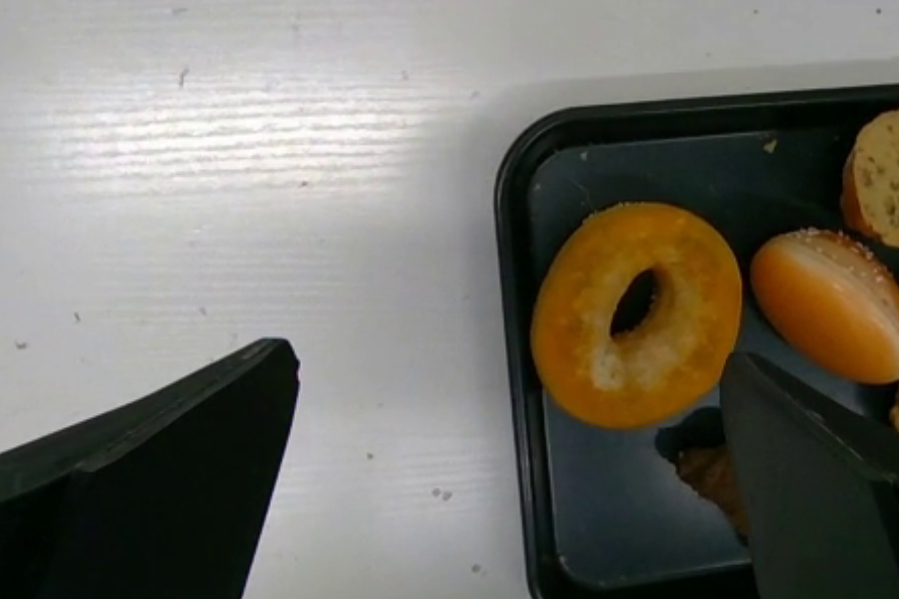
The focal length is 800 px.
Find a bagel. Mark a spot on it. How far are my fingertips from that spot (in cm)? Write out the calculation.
Where the fingertips would meet: pixel (503, 362), depth ≈ 14.9 cm
Bagel: pixel (623, 382), depth ≈ 32.7 cm
Ahead = object depth - fingertip depth = 32.7 - 14.9 = 17.8 cm
Right of the fingertips ≈ 4.2 cm
Down from the fingertips ≈ 2.8 cm
Total distance = sqrt(ahead^2 + right^2 + down^2) = sqrt(17.8^2 + 4.2^2 + 2.8^2) = 18.5 cm
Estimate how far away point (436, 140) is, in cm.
33.8
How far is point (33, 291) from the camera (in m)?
0.33
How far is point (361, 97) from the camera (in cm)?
33.2
